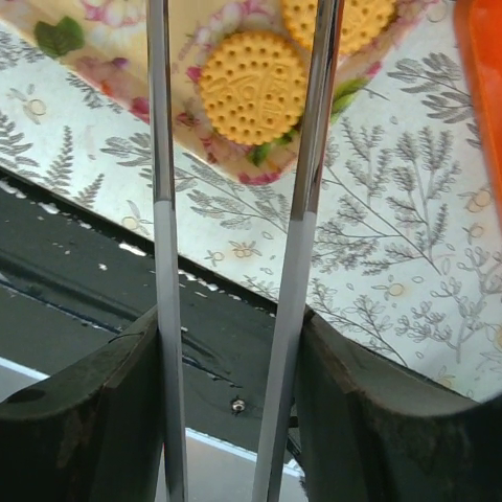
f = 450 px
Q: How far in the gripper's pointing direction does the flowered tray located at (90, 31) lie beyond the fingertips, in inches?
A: 4.7
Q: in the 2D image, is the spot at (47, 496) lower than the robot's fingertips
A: yes
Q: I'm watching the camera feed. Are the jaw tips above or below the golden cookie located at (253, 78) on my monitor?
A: below
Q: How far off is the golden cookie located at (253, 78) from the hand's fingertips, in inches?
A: 4.2
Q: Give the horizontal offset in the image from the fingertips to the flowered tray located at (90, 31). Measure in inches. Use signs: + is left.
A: 2.5
